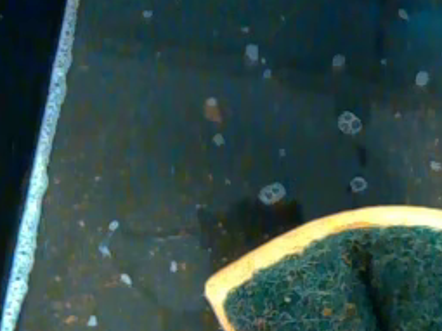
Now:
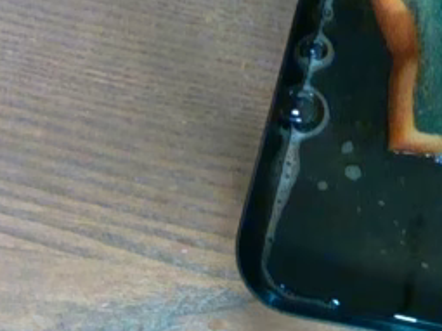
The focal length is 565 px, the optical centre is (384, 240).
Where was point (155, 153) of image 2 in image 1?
out of view
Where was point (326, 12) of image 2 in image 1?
[29, 274]
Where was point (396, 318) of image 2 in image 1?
out of view
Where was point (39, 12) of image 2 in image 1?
out of view
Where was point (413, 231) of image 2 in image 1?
out of view
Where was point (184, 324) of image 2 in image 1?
out of view
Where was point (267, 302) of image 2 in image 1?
out of view
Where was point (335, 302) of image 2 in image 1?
out of view
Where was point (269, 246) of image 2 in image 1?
out of view
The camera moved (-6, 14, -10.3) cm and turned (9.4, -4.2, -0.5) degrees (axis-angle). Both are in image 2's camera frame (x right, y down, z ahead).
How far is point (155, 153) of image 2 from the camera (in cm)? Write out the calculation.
Match in image 1: out of view, so can't triangulate
Estimated depth ≈ 24.2 cm
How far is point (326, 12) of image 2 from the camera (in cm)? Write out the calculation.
Match in image 1: (29, 274)
Lens distortion: small
Corrected for the turn = (29, 274) rotated by (-9.4, 4.2, 0.5) degrees = (77, 362)
Shift in y = 362 − 12 = 350 px
Pixels from centre = 362 − 240 = 122 px
Depth = (focal length × move down − pixels from centre × move ahead) / shift = (565 × 14 − 122 × (-10.3)) / 350 = (7910 − (-1256.6)) / 350 = 9166.6 / 350 = 26.2 cm
